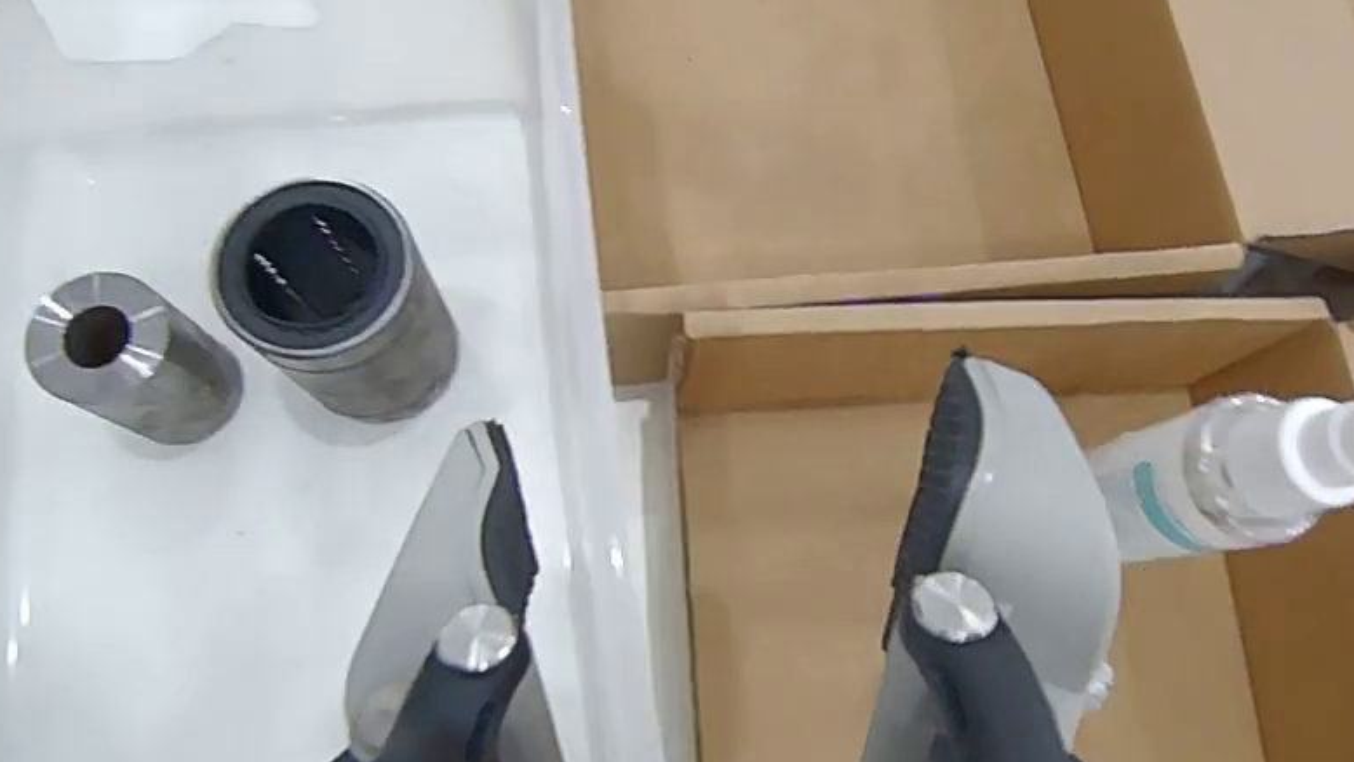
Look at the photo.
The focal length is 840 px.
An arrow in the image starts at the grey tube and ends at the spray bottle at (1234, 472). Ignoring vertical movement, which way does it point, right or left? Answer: right
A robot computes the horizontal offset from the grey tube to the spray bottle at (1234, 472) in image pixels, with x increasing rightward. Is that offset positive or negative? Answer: positive
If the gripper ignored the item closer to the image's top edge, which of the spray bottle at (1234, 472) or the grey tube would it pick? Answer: the spray bottle
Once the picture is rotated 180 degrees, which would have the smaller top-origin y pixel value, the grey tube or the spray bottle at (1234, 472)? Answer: the spray bottle
